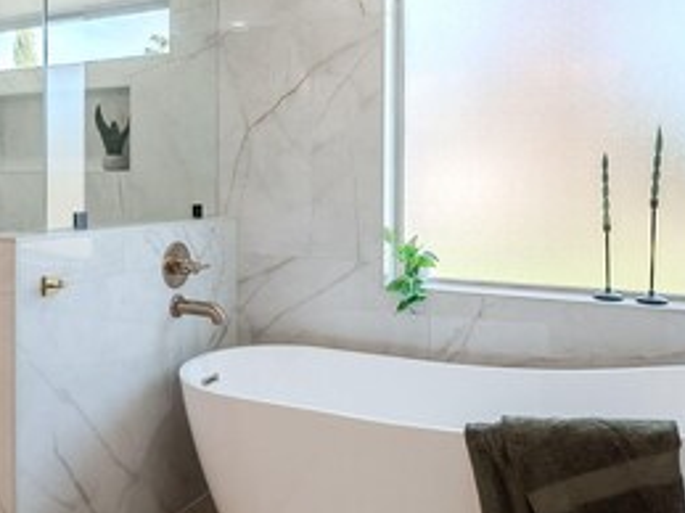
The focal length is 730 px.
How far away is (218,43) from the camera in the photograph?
2.80m

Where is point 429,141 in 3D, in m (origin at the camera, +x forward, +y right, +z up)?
(2.74, 0.30, 0.44)

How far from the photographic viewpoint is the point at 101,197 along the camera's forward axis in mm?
2228

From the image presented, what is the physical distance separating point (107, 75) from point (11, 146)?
38 centimetres

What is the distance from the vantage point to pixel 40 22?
1.97 metres

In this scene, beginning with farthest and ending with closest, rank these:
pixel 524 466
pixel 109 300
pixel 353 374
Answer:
pixel 353 374 → pixel 109 300 → pixel 524 466

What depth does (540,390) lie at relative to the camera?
2.41 meters

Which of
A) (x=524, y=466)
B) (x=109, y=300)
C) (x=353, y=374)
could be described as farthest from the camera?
(x=353, y=374)

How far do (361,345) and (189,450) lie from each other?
741mm

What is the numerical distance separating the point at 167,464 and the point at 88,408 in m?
0.52

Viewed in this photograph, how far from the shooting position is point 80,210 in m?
2.11

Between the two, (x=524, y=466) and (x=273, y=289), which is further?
(x=273, y=289)

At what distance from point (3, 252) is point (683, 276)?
2065mm

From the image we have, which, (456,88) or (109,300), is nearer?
(109,300)

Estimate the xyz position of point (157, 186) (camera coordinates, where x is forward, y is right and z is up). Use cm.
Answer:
(250, -66, 25)

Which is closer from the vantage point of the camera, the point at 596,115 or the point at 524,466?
the point at 524,466

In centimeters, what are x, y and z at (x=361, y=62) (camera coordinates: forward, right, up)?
(263, 5, 71)

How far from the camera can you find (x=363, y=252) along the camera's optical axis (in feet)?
8.87

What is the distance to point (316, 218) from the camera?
2750 mm

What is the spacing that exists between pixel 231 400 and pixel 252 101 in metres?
1.25

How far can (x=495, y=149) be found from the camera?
2.69 meters

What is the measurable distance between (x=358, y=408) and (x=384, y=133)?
0.96 meters

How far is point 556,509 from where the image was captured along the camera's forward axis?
1.73 meters
